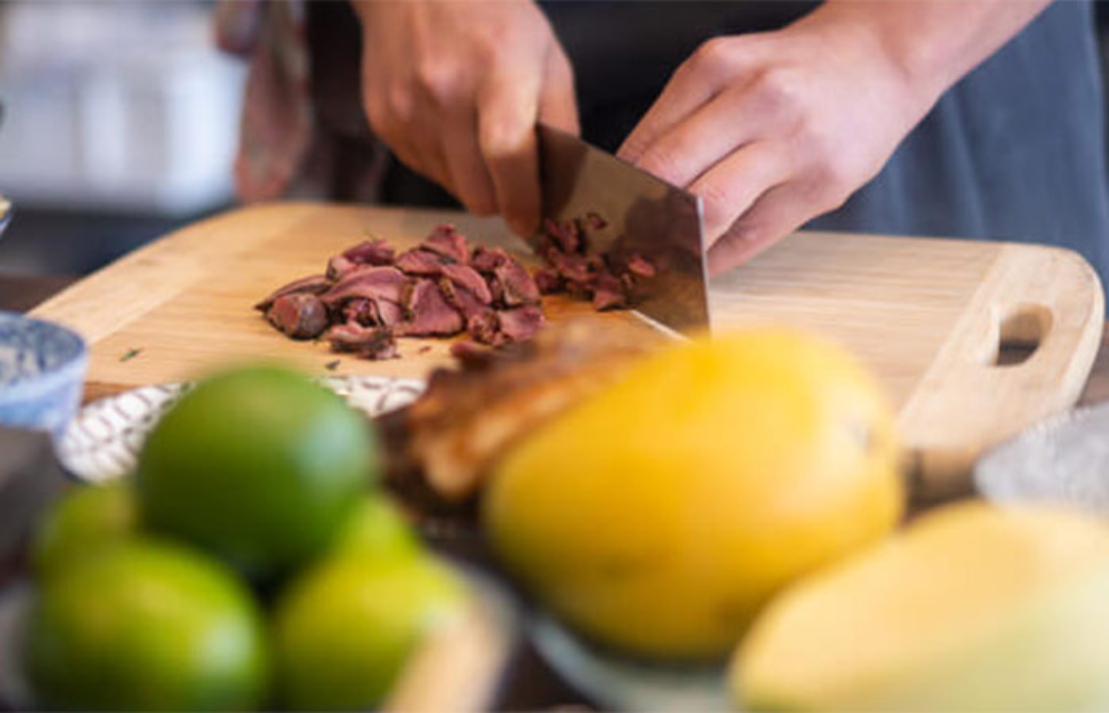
1. Which of these two is the bigger thing: the yellow mango @ (696,490), the chopped meat piece @ (368,285)?
the yellow mango
2. How far into the scene is the chopped meat piece @ (368,285), counting from the camera?
100.1 centimeters
3. From where this photo was taken, how far away is the chef's knife @ (632,224)?
99.8 centimeters
4. Does a 10 centimeters opening suffice to grasp the green lime @ (255,468) across its width? (Y/N)
Y
5. Set the gripper width for the yellow mango @ (696,490): how wide is it?
7.9 centimeters
6. Let me know the depth of the green lime @ (255,468).
58.5 centimeters
